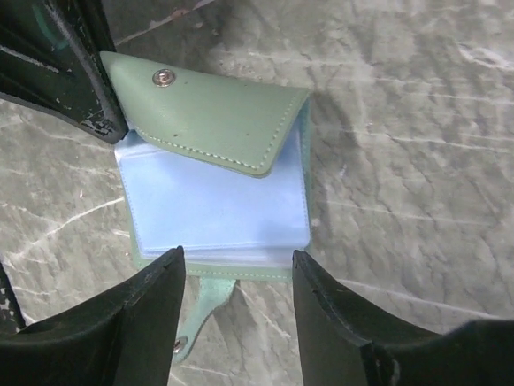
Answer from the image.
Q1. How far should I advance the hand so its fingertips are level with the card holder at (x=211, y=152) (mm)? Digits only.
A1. 25

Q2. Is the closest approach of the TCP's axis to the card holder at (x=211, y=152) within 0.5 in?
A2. No

